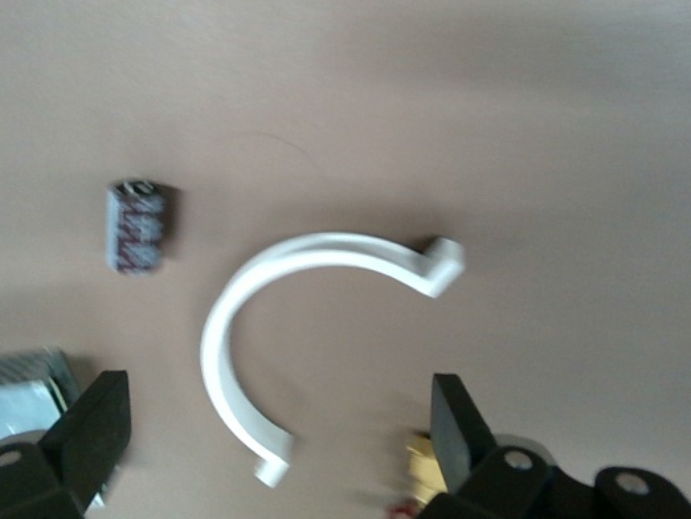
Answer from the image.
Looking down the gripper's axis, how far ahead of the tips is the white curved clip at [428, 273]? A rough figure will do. 11 centimeters.
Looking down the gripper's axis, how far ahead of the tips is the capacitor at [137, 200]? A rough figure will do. 11 centimeters.
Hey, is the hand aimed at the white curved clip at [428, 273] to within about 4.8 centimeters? Nope.
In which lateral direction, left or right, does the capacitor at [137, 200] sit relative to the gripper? Left.
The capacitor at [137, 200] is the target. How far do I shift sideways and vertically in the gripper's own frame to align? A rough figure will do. 8 centimeters to the left, then 6 centimeters up.
